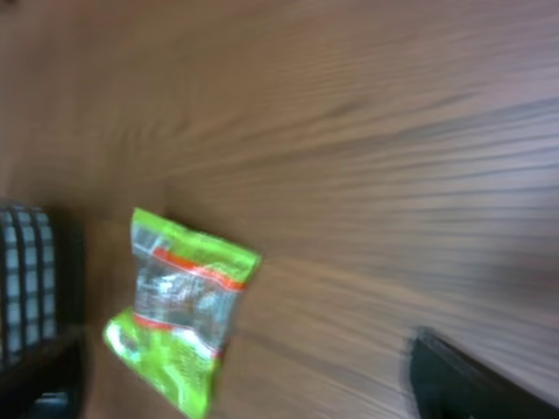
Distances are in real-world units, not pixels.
The point at (119, 82) and the point at (122, 276) are 23.4 cm apart.
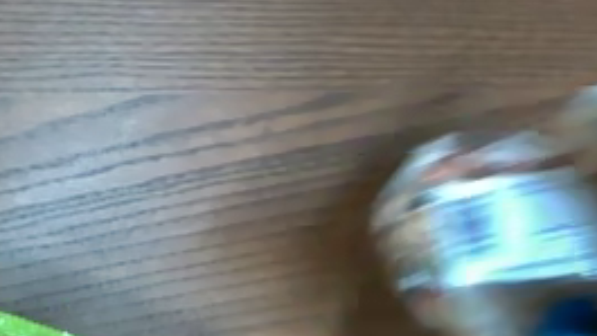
The point at (212, 251) and the point at (174, 271) are 2.2 cm apart.
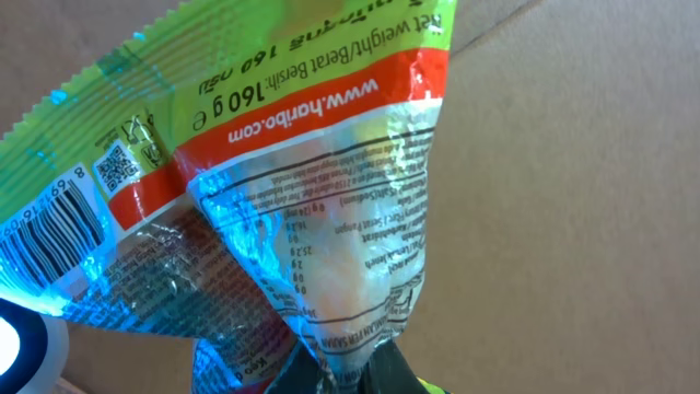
The point at (334, 198) and the point at (506, 296) are 19.3 cm apart.
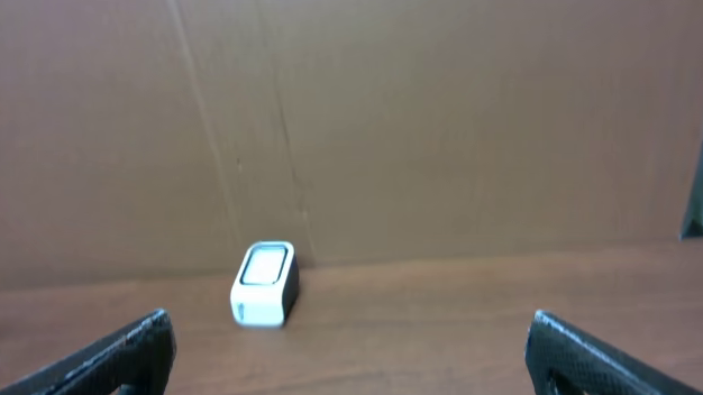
The point at (395, 329) and the point at (316, 141) are 33.6 cm apart.
